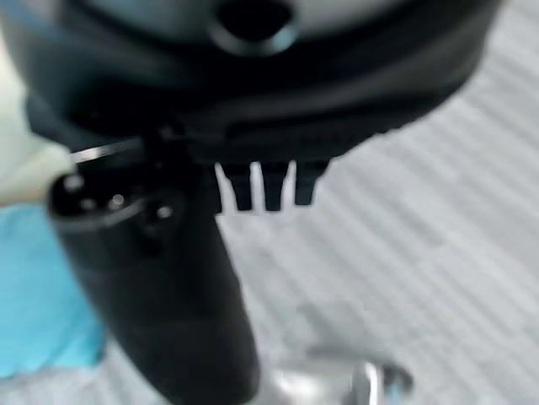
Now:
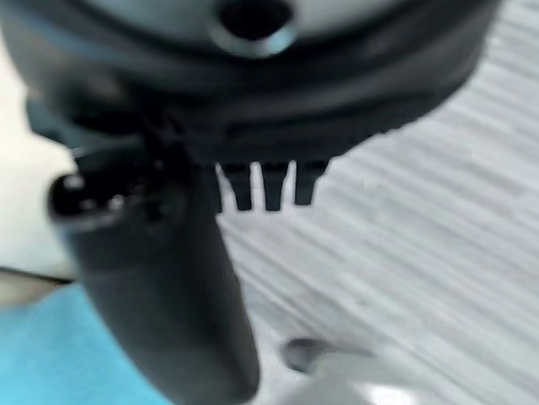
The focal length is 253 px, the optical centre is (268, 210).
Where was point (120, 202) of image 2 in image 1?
on the gripper
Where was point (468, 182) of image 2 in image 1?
[379, 226]
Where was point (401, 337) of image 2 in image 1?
hidden
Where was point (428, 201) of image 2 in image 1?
[332, 232]
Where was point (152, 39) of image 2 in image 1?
on the gripper
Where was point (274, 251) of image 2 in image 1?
hidden
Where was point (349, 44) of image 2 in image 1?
on the gripper
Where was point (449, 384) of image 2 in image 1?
out of view
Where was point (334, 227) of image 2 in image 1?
[235, 232]
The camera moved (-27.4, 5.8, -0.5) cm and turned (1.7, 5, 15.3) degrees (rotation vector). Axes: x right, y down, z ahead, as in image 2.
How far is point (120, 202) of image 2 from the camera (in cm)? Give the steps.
In image 1: it moves with the camera, so can't triangulate
Estimated depth ≈ 5.5 cm
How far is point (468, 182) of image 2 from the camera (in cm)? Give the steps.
In image 1: (379, 226)
Lens distortion: small
With the camera's turn undone = (379, 226) rotated by (-1.7, -5, -15.3) degrees = (355, 207)
Shift in x = 355 − 468 = -113 px
Pixels from centre = 355 − 268 = 87 px
Depth = (focal length × move right − pixels from centre × move ahead) ÷ shift = (253 × (-27.4) − 87 × (-0.5)) ÷ (-113) = (-6932.2 − (-43.5)) ÷ (-113) = -6888.7 ÷ (-113) = 61.0 cm
